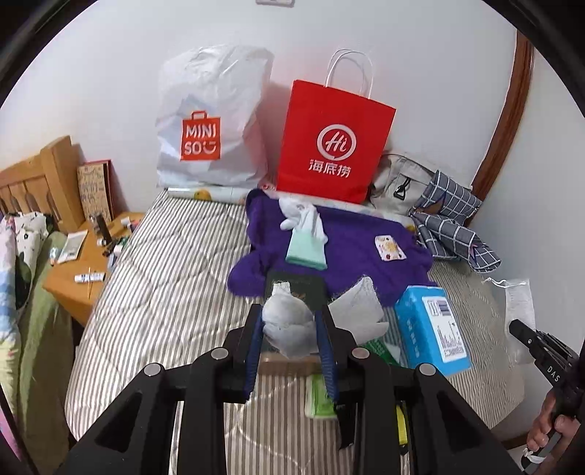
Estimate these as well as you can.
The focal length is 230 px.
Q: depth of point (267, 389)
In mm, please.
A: Looks like 238mm.
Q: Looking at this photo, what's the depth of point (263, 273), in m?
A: Roughly 0.33m from the viewpoint.
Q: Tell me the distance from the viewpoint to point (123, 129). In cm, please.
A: Somewhere near 45cm.
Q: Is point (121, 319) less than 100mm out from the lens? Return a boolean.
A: False
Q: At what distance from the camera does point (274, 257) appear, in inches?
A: Somewhere near 15in.
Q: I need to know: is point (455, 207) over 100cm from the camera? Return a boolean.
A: False
